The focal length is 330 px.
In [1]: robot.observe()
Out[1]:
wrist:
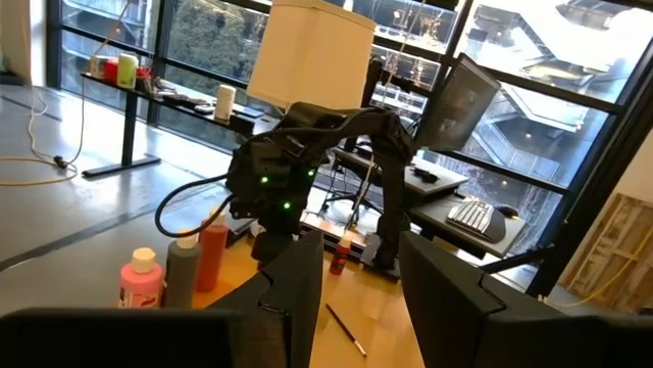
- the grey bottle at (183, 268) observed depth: 0.51 meters
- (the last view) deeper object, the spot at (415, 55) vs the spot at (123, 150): the spot at (415, 55)
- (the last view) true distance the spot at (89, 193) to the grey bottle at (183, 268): 2.40 meters
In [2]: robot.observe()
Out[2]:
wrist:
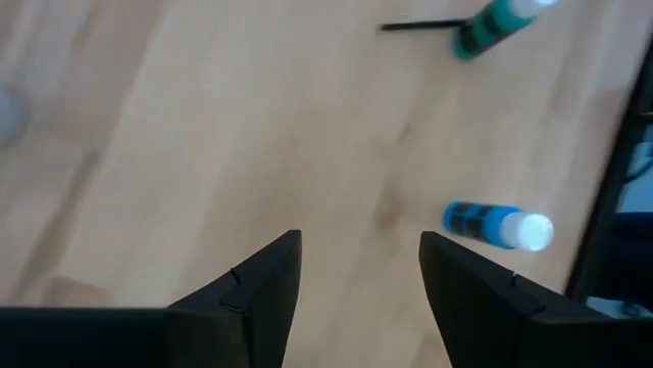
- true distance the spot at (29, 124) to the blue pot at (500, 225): 0.38 meters
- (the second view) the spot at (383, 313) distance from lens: 0.32 meters
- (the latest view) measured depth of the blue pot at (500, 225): 0.25 meters
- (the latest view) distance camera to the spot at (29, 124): 0.26 meters
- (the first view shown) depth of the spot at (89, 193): 2.37 meters
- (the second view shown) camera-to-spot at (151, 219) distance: 0.28 meters
